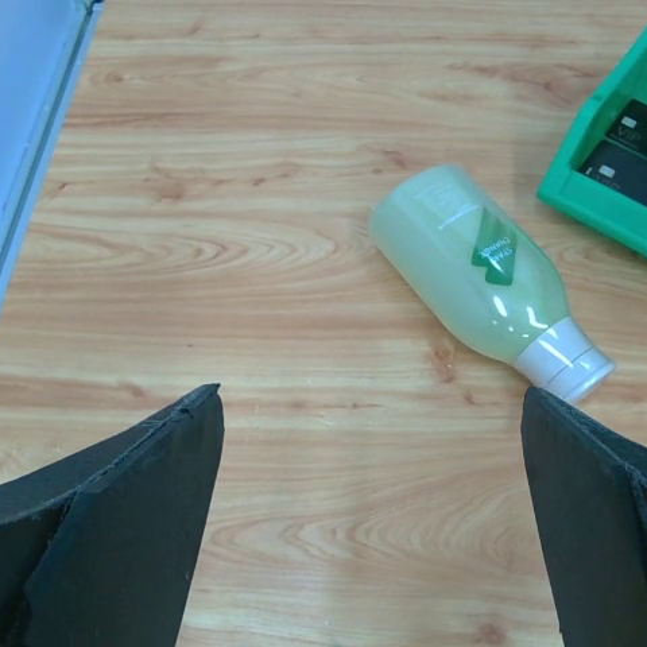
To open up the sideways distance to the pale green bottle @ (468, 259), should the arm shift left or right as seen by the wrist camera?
left
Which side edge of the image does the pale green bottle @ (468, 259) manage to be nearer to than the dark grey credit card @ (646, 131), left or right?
left
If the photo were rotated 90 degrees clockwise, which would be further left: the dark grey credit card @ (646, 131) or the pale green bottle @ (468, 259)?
the pale green bottle
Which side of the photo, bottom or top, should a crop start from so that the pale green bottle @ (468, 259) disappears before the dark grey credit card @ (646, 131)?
bottom
